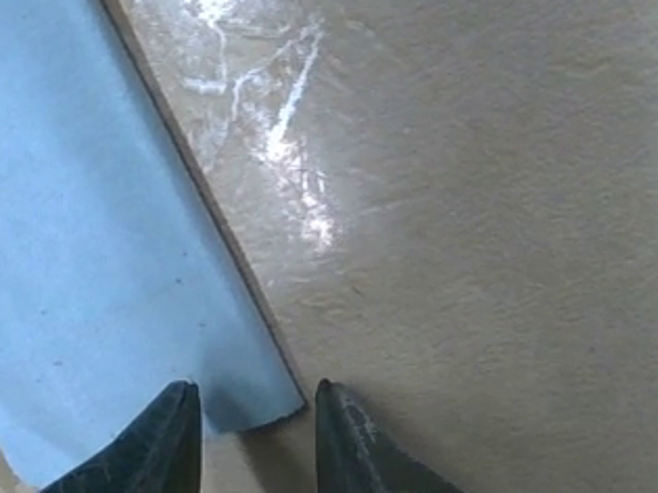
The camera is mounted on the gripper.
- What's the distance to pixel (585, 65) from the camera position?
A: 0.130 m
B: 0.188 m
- A
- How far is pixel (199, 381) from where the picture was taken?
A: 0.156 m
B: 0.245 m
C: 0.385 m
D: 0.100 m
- A
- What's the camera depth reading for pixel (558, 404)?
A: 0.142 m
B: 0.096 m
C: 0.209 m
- A
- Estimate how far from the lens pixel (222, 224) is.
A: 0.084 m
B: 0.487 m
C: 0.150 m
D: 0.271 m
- C
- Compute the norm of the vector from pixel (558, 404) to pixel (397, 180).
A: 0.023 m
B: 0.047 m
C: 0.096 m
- B
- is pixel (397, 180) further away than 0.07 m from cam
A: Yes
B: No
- A
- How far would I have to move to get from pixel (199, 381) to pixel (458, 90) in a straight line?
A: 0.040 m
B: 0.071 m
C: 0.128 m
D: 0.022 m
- B
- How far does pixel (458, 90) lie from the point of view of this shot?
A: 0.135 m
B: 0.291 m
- A
